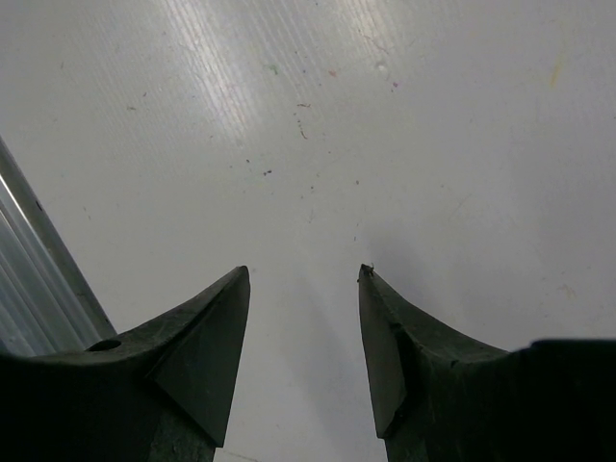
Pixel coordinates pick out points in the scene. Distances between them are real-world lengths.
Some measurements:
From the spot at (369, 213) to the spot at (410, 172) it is 3.9 cm.
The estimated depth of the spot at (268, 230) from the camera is 27.8 cm.
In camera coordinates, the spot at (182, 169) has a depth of 27.5 cm.
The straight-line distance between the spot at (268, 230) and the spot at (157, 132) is 10.6 cm.
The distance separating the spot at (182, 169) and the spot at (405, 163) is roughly 15.9 cm.
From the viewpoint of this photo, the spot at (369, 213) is 26.5 cm away.
